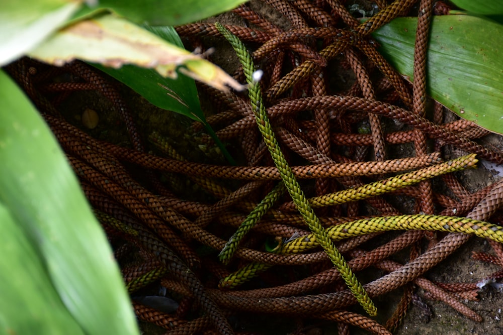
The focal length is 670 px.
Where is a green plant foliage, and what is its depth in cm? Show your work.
Location: (166, 87)
Opposite edges: (92, 64), (234, 162)
Span in the image = sqrt((234 - 92)^2 + (162 - 64)^2) = 173 px
Real span ≈ 10.0 cm
Distance from the camera = focal length * real span / span in the image = 670 * 10.0 / 173 = 38.7 cm
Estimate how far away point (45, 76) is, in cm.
44.6
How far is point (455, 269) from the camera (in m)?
0.427
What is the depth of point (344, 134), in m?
0.437
